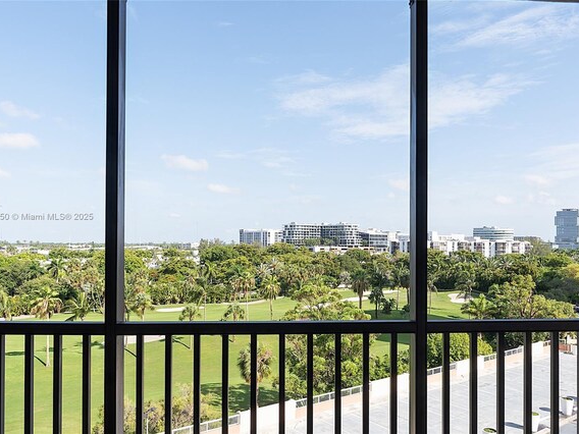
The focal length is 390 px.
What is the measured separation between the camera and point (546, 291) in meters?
1.94

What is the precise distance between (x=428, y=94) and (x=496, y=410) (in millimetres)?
1484

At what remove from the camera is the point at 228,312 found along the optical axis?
1855 mm

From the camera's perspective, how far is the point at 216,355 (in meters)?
1.82

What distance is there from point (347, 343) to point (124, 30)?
178cm

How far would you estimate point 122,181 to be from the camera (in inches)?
69.6

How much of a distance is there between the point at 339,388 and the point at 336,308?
1.17ft

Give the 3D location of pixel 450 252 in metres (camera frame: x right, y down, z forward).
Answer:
(0.78, 0.17, 1.89)

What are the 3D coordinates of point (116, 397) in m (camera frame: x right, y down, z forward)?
(-0.75, 0.79, 1.70)

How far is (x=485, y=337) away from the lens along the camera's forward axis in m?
1.91

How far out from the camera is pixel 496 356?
1.80m

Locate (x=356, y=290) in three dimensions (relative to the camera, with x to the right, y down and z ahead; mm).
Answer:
(324, 359, 1890)

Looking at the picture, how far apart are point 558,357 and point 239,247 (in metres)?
1.57

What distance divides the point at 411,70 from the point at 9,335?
7.14ft

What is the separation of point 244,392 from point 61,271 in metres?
1.04

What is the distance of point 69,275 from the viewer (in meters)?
1.84

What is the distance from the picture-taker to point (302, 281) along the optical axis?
1.90 metres

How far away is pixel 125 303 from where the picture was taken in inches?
71.6
